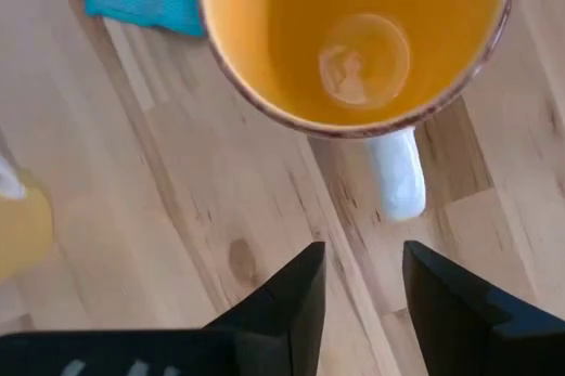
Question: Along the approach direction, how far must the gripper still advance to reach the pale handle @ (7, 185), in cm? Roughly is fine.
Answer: 8 centimetres ahead.

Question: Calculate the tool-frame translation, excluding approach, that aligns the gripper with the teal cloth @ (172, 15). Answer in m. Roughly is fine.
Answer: The sideways and vertical offset from the gripper's axis to the teal cloth @ (172, 15) is 0.10 metres to the left and 0.08 metres up.

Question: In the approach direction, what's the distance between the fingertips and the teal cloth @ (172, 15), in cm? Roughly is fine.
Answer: Around 12 centimetres forward.

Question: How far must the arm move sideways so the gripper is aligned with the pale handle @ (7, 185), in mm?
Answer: For the pale handle @ (7, 185): 188 millimetres to the left.

